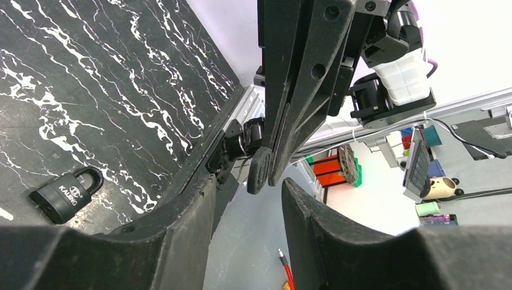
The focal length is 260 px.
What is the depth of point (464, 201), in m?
2.42
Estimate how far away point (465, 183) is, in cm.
253.3
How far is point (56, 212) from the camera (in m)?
0.34
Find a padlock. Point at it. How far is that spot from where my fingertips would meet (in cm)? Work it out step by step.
Where the fingertips would meet: pixel (247, 178), depth ≈ 14.9 cm
Padlock: pixel (61, 197), depth ≈ 34.5 cm
Ahead = object depth - fingertip depth = 34.5 - 14.9 = 19.6 cm
Right of the fingertips ≈ -25.2 cm
Down from the fingertips ≈ 5.0 cm
Distance = √(ahead² + right² + down²) = √(19.6² + (-25.2)² + 5.0²) = 32.3 cm
